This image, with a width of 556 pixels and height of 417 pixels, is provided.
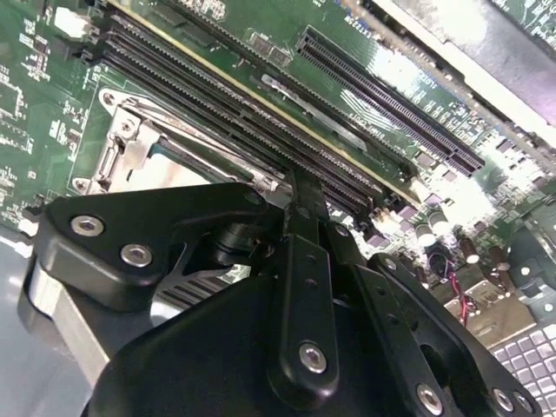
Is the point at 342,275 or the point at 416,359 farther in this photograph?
the point at 342,275

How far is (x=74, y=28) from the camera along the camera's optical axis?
12.2 centimetres

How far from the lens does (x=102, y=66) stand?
14.7cm

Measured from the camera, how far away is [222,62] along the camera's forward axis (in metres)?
0.138

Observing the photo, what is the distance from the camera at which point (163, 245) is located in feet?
0.251

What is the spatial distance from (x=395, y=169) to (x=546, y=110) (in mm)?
83

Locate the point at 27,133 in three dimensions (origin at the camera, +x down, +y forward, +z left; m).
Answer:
(-0.037, 0.171, 0.126)

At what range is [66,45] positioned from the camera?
0.125 metres

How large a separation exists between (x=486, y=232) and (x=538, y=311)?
41mm

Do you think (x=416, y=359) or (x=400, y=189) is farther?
(x=400, y=189)

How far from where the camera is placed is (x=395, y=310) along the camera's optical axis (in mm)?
87

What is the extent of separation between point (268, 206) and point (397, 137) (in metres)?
0.069

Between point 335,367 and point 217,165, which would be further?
point 217,165

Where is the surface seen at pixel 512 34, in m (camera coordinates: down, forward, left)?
(-0.032, 0.063, -0.044)

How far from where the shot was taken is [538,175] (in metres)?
0.153

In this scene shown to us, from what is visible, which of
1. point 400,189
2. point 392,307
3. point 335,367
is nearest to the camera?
point 335,367

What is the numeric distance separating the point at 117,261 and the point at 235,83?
96 millimetres

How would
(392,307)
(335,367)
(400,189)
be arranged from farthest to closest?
(400,189) > (392,307) > (335,367)

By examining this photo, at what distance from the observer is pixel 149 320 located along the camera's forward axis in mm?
71

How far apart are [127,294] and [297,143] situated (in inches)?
4.19

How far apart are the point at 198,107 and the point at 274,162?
42mm

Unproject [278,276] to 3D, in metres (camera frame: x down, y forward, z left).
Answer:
(0.018, 0.086, 0.000)

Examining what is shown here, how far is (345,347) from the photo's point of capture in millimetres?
78
